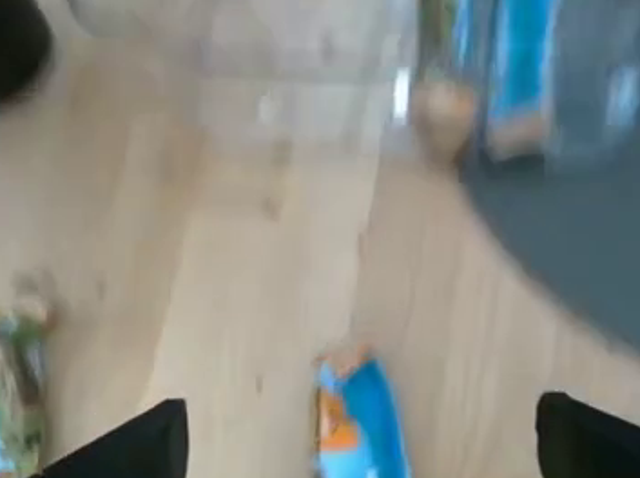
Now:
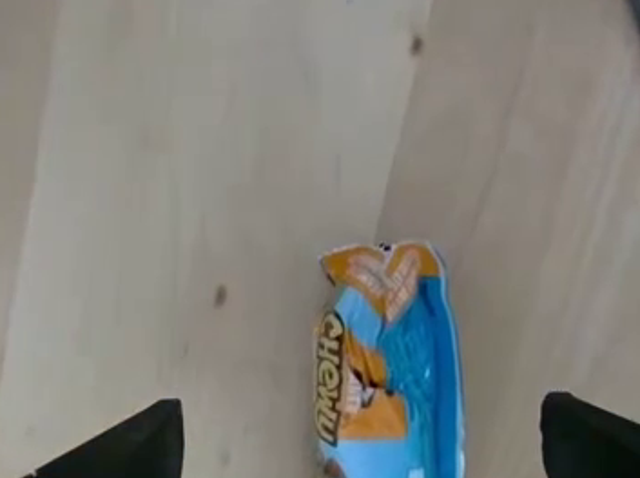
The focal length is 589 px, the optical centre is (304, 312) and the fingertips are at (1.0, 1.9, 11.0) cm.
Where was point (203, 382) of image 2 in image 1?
[247, 441]
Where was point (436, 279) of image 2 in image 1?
[375, 359]
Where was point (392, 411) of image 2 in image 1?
[350, 431]
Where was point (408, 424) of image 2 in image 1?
[361, 439]
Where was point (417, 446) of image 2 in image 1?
[369, 452]
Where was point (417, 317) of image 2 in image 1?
[366, 379]
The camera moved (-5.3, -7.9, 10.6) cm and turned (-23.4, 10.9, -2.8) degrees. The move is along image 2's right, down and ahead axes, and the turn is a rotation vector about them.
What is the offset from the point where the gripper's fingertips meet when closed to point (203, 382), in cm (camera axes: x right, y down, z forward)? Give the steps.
In image 1: (247, 441)
Lens distortion: small
Without the rotation = (247, 441) rotated by (23.4, -10.9, 2.8) degrees = (129, 191)
Parallax in y = 191 - 382 = -191 px
Pixels from centre = 191 - 312 = -121 px
Depth = (focal length * move down - pixels from centre * move ahead) / parallax = (589 * (-7.9) - (-121) * 10.6) / (-191) = (-4653.1 - (-1282.6)) / (-191) = -3370.5 / (-191) = 17.6 cm
Right of the camera = (x - centre x) * depth / focal length = (203 - 304) * 17.6 / 589 = -3.0 cm
Down from the camera = (y - centre y) * depth / focal length = (382 - 312) * 17.6 / 589 = 2.1 cm
Offset = (right, down, depth) - fingertips = (-3.0, 2.1, 17.6) - (1.0, 1.9, 11.0) = (-4.0, 0.2, 6.6) cm
Would closing now pinch that exact spot? no
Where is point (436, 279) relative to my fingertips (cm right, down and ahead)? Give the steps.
In image 1: (375, 359)
Lens distortion: small
Without the rotation = (375, 359) rotated by (23.4, -10.9, 2.8) degrees = (265, 112)
Parallax in x = 265 - 436 = -171 px
Pixels from centre = 265 - 304 = -39 px
Depth = (focal length * move right - pixels from centre * move ahead) / parallax = (589 * (-5.3) - (-39) * 10.6) / (-171) = (-3121.7 - (-413.4)) / (-171) = -2708.3 / (-171) = 15.8 cm
Right of the camera = (x - centre x) * depth / focal length = (436 - 304) * 15.8 / 589 = 3.5 cm
Down from the camera = (y - centre y) * depth / focal length = (279 - 312) * 15.8 / 589 = -0.9 cm
Offset = (right, down, depth) - fingertips = (3.5, -0.9, 15.8) - (1.0, 1.9, 11.0) = (2.5, -2.8, 4.8) cm
Would closing now pinch that exact spot? no
